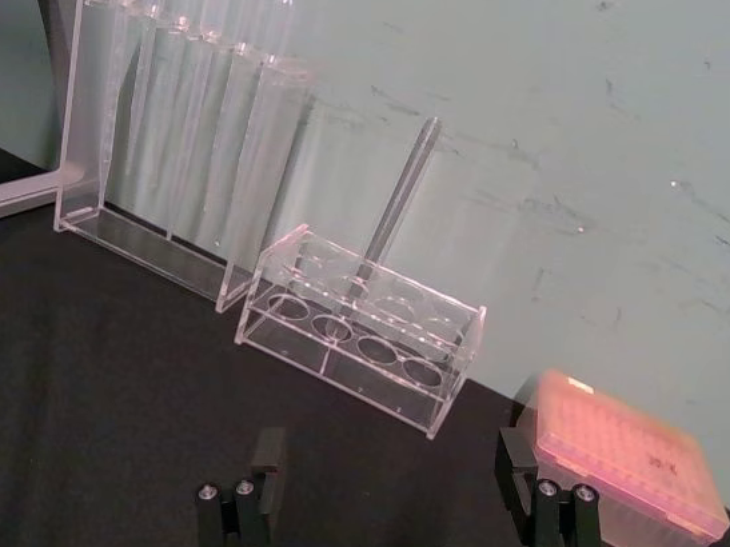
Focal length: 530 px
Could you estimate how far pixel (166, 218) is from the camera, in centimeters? 47.3 centimeters.
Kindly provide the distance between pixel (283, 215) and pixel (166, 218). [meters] ~0.116 meters
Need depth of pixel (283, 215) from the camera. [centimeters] Roughly 43.9 centimeters from the viewpoint.
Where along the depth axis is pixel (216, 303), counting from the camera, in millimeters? 402 millimeters.
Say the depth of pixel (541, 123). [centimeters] Somewhere near 35.4 centimeters.
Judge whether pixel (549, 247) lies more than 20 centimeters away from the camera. yep
